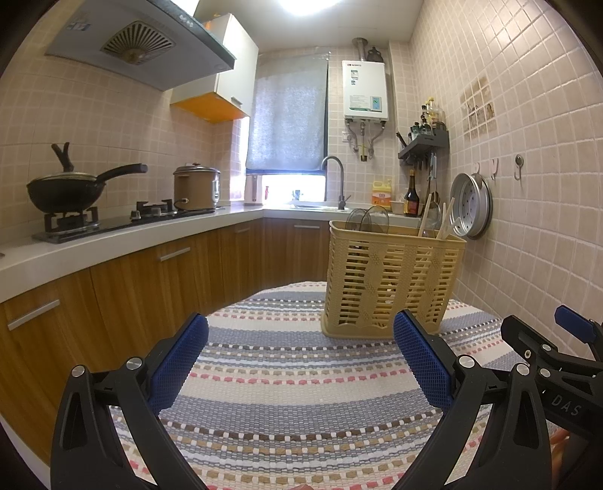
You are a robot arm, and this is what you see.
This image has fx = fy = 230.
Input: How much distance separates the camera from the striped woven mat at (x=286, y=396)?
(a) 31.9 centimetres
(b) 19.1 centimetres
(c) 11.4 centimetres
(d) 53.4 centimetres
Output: (b)
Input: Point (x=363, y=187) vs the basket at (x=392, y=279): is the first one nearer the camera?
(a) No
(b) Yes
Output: (a)
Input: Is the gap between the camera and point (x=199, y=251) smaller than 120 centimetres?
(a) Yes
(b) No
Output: (a)
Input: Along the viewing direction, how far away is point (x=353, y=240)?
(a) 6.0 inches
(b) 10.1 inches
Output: (b)
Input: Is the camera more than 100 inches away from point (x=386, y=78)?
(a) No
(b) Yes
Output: (a)
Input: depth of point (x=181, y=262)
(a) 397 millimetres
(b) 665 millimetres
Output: (b)
